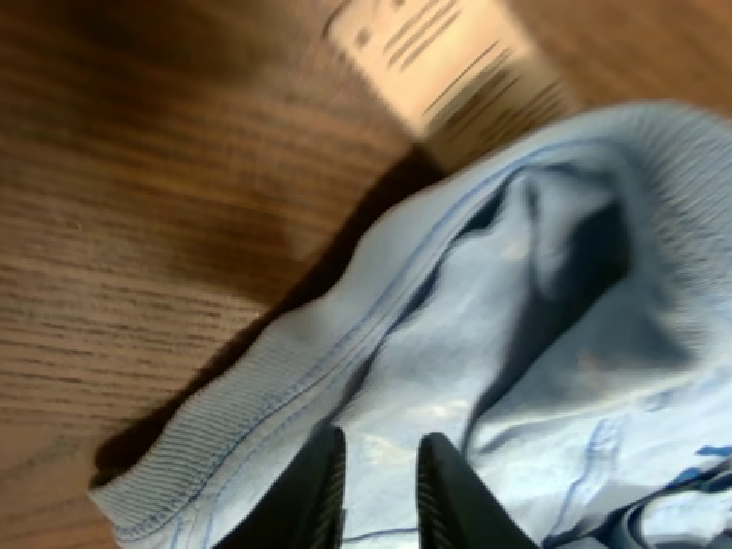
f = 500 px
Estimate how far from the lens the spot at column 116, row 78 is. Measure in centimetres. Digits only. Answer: 7.8
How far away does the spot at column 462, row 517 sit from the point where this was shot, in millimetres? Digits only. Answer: 61
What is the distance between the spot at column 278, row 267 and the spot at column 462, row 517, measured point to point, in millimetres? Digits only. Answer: 59
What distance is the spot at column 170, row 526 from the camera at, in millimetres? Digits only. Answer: 124
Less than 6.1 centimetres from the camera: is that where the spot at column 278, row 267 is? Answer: no
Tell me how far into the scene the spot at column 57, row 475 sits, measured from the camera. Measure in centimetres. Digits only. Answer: 11.6
